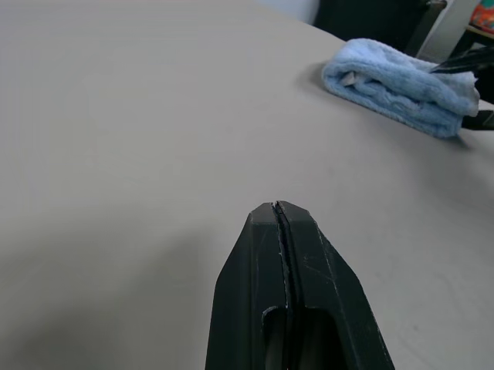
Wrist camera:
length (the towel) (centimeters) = 17
